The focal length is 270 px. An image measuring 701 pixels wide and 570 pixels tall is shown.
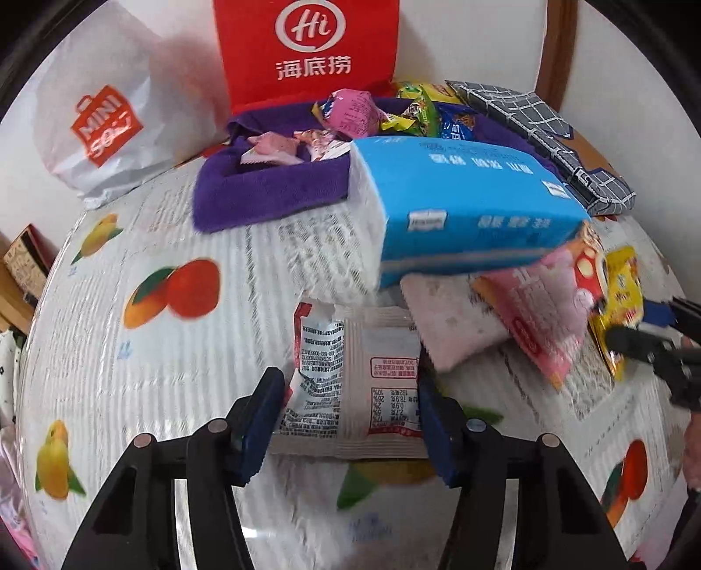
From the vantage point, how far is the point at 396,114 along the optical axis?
30.2cm

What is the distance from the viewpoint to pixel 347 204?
194 millimetres

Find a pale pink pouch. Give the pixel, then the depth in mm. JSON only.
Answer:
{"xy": [451, 319], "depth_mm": 124}

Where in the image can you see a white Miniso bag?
(105,127)

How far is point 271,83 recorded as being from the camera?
9.73 inches

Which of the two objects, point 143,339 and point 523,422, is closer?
point 523,422

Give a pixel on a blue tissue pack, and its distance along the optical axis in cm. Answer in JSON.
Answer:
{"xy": [464, 205], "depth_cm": 11.0}

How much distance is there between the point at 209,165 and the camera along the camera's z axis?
0.569 ft

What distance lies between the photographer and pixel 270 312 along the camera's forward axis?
14.5cm

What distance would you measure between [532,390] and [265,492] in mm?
141

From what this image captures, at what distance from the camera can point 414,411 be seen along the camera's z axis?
0.095 meters

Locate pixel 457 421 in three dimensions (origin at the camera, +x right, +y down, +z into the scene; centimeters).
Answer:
(3.6, 3.7, 7.5)

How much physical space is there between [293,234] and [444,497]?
177mm

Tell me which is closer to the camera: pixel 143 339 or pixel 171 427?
pixel 171 427

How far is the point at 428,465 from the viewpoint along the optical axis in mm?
96

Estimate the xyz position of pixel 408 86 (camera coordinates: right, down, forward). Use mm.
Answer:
(97, -336, 307)

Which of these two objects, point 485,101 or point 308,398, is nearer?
point 308,398

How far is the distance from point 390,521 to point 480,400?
2.80 inches

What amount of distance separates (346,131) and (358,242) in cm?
12.1

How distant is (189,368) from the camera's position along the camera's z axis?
0.412 feet

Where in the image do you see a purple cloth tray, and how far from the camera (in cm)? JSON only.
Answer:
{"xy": [263, 193], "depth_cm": 16.9}

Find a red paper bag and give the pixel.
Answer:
(306,48)

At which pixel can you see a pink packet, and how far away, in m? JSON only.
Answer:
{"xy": [539, 307], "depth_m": 0.110}
